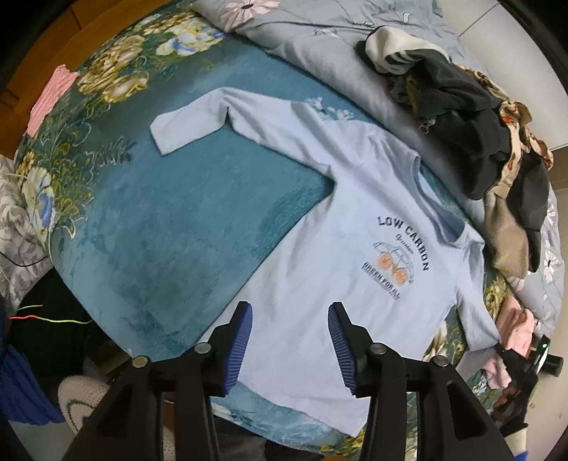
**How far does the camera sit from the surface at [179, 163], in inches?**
11.1 inches.

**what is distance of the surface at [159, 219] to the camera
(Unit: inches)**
10.7 inches.

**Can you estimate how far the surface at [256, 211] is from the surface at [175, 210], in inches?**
4.6 inches.

